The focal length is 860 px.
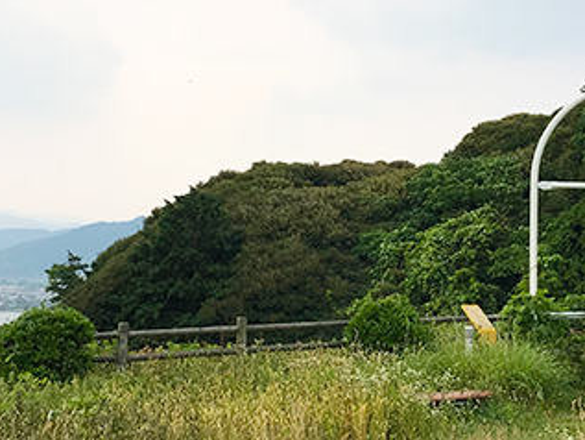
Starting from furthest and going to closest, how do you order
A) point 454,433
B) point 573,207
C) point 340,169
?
point 340,169 → point 573,207 → point 454,433

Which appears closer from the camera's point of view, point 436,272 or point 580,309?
point 580,309

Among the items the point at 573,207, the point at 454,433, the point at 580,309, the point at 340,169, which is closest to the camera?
the point at 454,433

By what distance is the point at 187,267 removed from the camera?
2623 centimetres

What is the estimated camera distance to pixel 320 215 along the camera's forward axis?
96.5ft

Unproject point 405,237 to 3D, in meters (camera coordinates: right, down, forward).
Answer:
(3.62, 0.57, 27.36)

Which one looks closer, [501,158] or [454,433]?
[454,433]

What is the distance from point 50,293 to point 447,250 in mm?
13549

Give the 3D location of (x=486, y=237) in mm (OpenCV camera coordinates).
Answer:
(5540, 504, 24250)

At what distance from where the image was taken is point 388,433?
716 cm

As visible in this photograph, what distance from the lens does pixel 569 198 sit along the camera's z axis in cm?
2440

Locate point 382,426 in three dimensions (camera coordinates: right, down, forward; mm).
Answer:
(738, 1672, 6944)

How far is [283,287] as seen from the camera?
26218 millimetres

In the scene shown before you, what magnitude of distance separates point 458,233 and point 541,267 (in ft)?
11.1

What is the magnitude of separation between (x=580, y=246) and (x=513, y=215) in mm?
3074

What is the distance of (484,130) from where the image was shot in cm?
3240

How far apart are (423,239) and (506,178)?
332cm

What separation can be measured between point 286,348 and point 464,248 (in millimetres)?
12458

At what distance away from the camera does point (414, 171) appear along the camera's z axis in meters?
32.5

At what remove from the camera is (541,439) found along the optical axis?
6718 millimetres

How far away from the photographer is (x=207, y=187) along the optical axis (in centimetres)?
3330

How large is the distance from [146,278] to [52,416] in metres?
20.1
